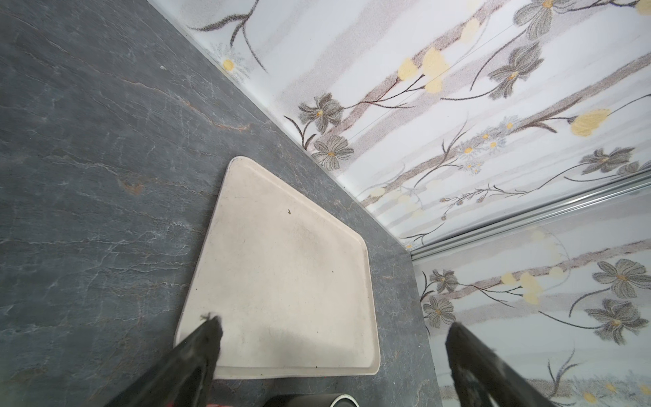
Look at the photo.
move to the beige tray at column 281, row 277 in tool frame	7 cm left / 15 cm down / 19 cm forward
